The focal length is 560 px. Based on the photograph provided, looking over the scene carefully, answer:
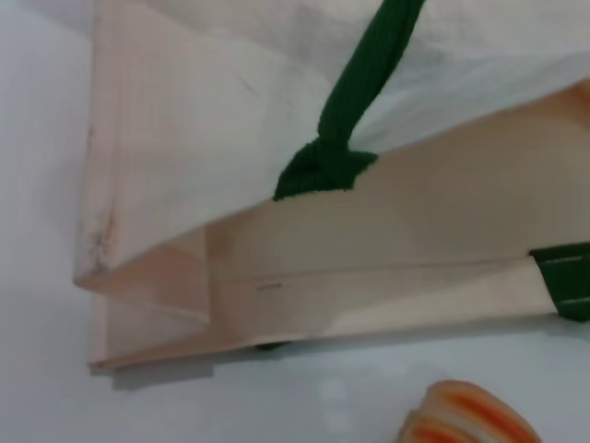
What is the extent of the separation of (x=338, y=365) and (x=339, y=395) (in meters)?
0.013

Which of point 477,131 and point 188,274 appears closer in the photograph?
point 188,274

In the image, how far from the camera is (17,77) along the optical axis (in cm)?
30.0

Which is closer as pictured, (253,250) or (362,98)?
(362,98)

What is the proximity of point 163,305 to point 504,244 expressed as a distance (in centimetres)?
17.8

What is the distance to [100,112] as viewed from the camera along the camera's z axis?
0.211 meters

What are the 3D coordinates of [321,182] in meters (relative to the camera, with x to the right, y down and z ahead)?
(0.006, -0.012, 0.169)

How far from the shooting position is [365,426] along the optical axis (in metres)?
0.242

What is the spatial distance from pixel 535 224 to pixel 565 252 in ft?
0.072

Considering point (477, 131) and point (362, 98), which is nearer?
point (362, 98)

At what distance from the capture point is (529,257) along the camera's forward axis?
0.278m

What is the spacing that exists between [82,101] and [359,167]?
0.193m

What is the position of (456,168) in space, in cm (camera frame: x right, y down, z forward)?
(8.6, -3.0, 30.8)

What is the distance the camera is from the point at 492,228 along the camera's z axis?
290 mm

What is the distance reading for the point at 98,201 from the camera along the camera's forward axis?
0.585 feet

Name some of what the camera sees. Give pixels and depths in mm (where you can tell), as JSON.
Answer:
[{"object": "green handle", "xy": [355, 102], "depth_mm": 167}, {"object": "bread", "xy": [466, 416]}]

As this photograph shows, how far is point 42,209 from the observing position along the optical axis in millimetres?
266

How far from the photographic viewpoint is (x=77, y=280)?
6.37 inches
